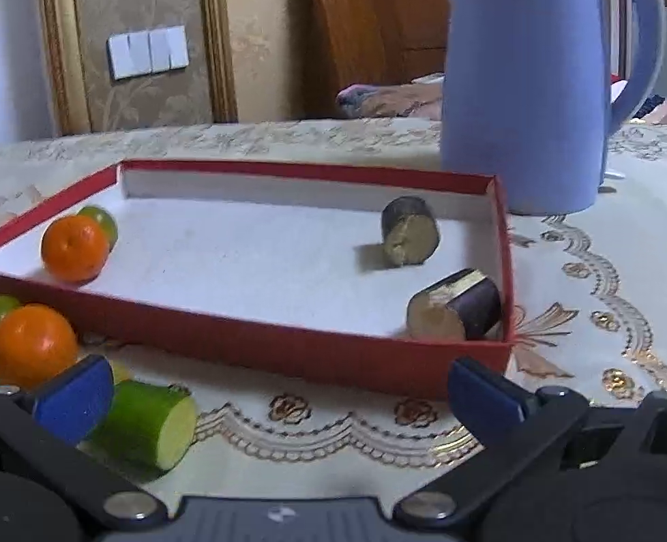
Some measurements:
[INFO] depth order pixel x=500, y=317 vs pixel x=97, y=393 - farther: pixel x=500, y=317
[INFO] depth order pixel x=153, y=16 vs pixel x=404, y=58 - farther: pixel x=404, y=58
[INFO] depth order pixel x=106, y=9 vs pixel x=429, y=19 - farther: pixel x=429, y=19
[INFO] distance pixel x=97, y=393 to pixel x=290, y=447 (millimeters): 97
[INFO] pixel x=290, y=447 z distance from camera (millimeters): 192
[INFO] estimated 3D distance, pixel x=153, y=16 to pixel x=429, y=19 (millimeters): 829
